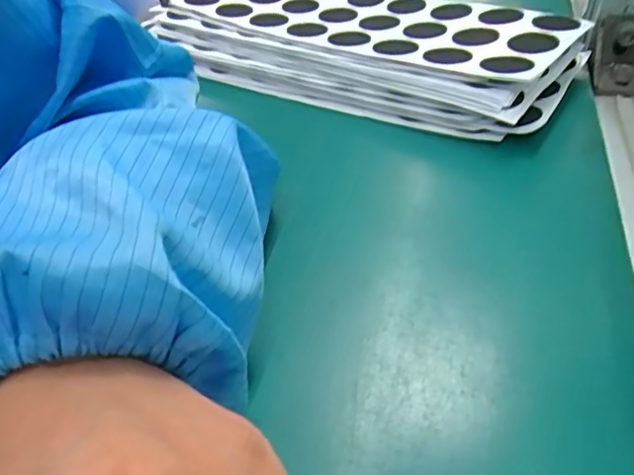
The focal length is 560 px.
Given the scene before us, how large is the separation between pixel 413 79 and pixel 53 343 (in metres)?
0.27

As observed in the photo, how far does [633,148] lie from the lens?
1.073 feet

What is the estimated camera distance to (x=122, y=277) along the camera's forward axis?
149 mm

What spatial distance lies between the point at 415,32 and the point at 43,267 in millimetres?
314

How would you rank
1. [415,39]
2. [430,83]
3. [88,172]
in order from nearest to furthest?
[88,172]
[430,83]
[415,39]

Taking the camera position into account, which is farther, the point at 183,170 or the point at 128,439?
the point at 183,170

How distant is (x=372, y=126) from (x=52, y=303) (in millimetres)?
254

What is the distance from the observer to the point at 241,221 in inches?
8.27

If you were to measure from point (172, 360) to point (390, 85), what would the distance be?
243mm

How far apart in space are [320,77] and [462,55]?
93mm

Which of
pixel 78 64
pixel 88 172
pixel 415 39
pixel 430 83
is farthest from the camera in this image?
pixel 415 39

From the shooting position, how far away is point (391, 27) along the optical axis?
1.311ft

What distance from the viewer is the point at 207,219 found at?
0.20 meters

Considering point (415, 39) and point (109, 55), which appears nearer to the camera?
point (109, 55)

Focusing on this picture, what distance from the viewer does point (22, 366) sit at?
0.494 ft

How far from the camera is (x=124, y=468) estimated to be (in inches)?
4.66

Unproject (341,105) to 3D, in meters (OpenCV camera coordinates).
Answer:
(0.016, -0.089, 0.370)

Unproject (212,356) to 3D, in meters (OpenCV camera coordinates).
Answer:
(-0.034, 0.038, 0.178)

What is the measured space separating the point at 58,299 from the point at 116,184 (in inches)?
1.81

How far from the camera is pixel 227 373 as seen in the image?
18.7 centimetres

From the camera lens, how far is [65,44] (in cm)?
23.4

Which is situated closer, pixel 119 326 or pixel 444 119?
pixel 119 326

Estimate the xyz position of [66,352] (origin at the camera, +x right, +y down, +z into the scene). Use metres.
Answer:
(-0.069, 0.032, 0.152)
